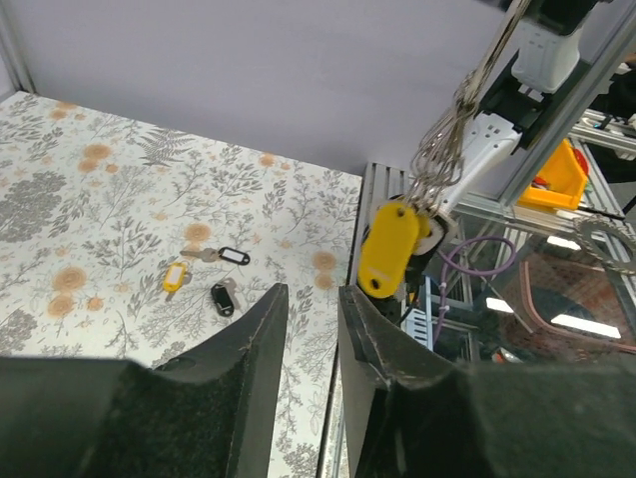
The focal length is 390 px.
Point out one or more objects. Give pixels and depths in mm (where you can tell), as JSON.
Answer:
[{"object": "black-tagged key", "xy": [234, 255], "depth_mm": 584}, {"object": "yellow tag", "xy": [389, 249]}, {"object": "black-headed key", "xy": [223, 297], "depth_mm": 527}, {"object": "yellow-tagged key", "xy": [175, 276], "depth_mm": 538}]

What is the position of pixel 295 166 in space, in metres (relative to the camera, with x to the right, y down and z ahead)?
(-0.045, -0.141, 0.762)

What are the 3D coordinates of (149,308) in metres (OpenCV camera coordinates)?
(-0.221, 0.091, 0.505)

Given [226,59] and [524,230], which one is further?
[524,230]

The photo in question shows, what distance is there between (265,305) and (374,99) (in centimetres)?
67.9

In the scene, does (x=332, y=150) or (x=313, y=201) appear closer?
(x=313, y=201)

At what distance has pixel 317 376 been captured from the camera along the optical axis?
0.484 meters

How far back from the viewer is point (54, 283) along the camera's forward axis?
1.658 ft

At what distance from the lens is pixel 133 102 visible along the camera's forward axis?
80.3 centimetres

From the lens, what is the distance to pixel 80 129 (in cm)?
72.3

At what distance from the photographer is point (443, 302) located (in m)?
0.596

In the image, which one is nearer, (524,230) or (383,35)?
(383,35)

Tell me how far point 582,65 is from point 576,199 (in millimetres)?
387

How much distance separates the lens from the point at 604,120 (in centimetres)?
116.4

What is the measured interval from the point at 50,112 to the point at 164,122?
20.4 centimetres

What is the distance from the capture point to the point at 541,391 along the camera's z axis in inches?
1.24

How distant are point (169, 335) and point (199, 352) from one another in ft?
1.466

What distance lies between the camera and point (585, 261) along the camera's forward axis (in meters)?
0.738
